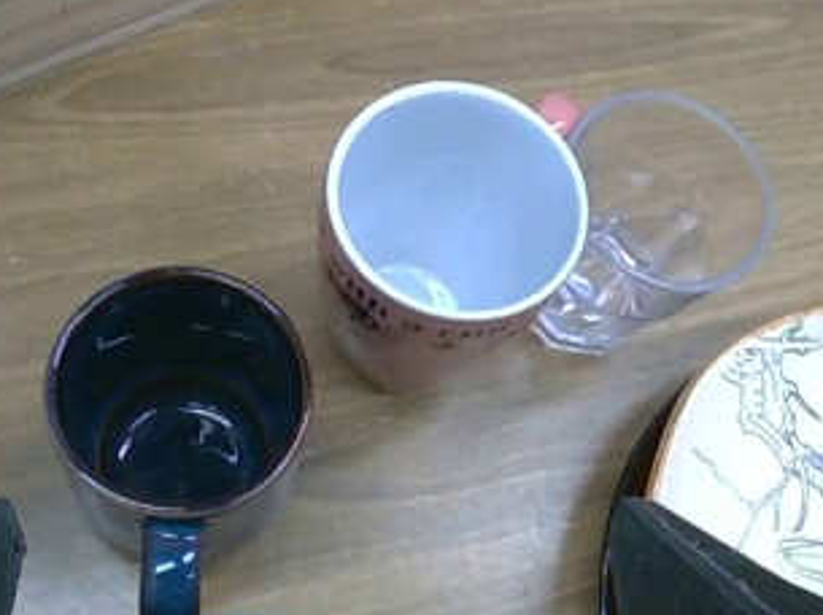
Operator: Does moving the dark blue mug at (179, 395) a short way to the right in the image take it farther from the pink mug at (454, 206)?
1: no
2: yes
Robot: 1
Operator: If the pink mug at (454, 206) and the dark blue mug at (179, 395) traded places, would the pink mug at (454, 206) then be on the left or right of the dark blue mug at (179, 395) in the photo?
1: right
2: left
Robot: 2
